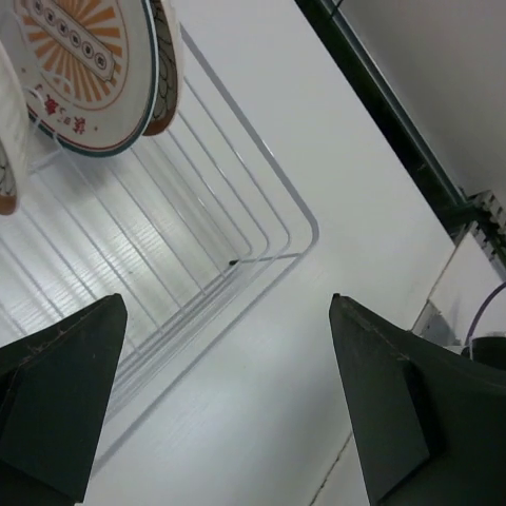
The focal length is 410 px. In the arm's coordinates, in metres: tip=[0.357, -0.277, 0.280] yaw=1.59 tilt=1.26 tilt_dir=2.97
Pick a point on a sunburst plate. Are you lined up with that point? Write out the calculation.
Sunburst plate: at (84, 65)
Going straight down, the gripper lands at: (85, 360)
Error right in the image ≈ -0.045 m
Error up in the image ≈ 0.224 m
Image right, in the arm's axes = (cos(yaw), sin(yaw)) = (cos(1.59), sin(1.59)) = (-0.019, 1.000)
Image up, in the arm's axes = (-sin(yaw), cos(yaw)) = (-1.000, -0.019)
Move = error right · image right + error up · image up = -0.045 · (-0.019, 1.000) + 0.224 · (-1.000, -0.019) = (-0.223, -0.049) m
Goal = tip + move = (0.357, -0.277) + (-0.223, -0.049) = (0.134, -0.326) m
Length of the move = √((-0.223)² + (-0.049)²) = 0.228 m
Lined up (within 0.02 m)? 0.228 ≥ 0.02, so no
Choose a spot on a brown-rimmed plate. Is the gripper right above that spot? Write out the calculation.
Brown-rimmed plate: at (167, 79)
Going straight down, the gripper lands at: (85, 360)
Error right in the image ≈ 0.009 m
Error up in the image ≈ 0.191 m
Image right, in the arm's axes = (cos(yaw), sin(yaw)) = (cos(1.59), sin(1.59)) = (-0.019, 1.000)
Image up, in the arm's axes = (-sin(yaw), cos(yaw)) = (-1.000, -0.019)
Move = error right · image right + error up · image up = 0.009 · (-0.019, 1.000) + 0.191 · (-1.000, -0.019) = (-0.191, 0.005) m
Goal = tip + move = (0.357, -0.277) + (-0.191, 0.005) = (0.166, -0.272) m
Length of the move = √((-0.191)² + 0.005²) = 0.191 m
Lined up (within 0.02 m)? 0.191 ≥ 0.02, so no
